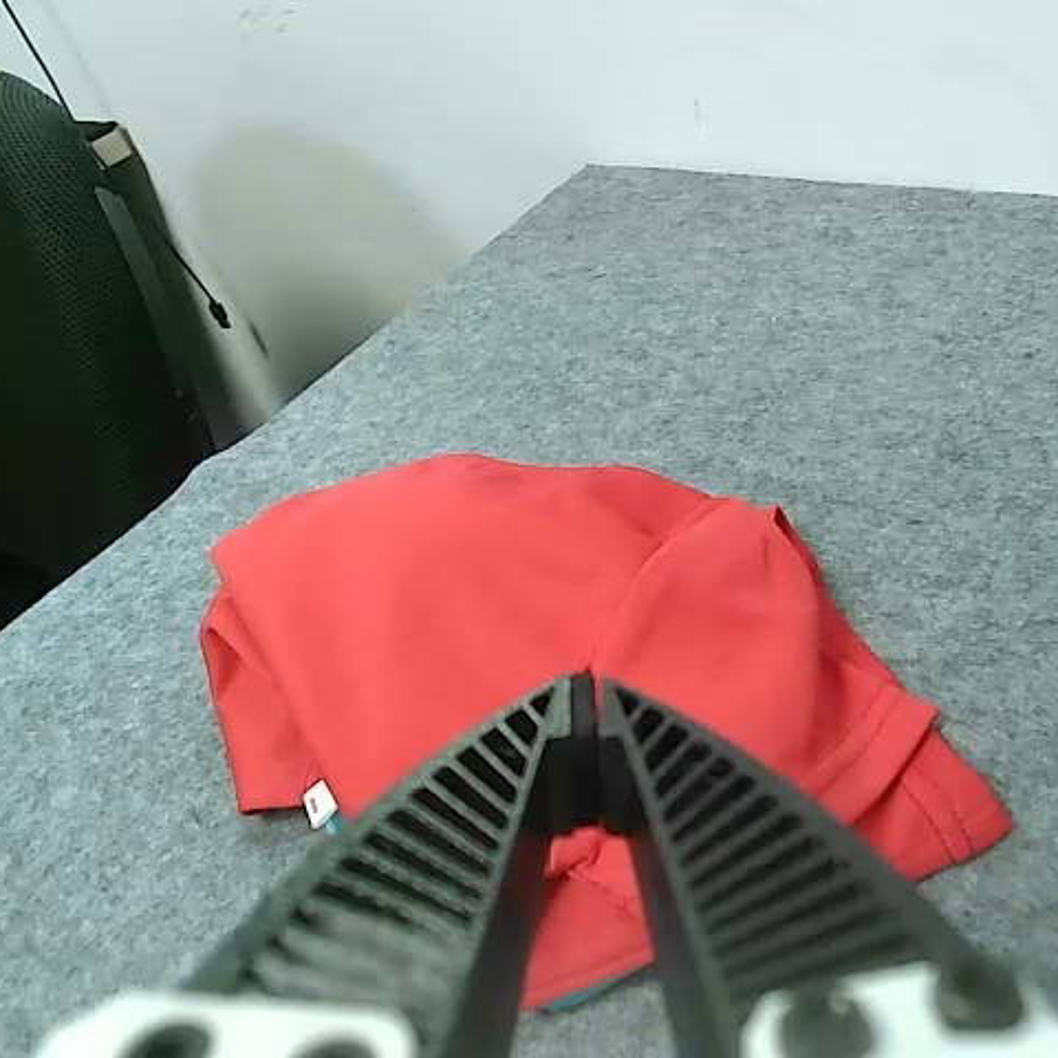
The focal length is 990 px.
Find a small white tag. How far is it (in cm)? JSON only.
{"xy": [318, 803], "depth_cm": 28.7}
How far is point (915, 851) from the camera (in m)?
0.25
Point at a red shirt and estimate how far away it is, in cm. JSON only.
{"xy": [402, 600], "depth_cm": 29.3}
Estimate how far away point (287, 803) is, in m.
0.30
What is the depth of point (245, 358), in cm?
103.7
